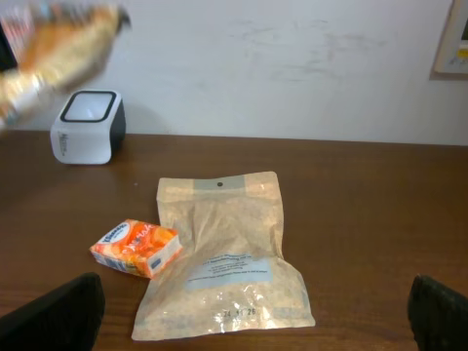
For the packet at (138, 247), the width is 50mm.
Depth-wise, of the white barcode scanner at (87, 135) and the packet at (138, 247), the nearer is the packet.
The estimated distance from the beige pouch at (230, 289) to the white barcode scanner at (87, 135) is 360mm.
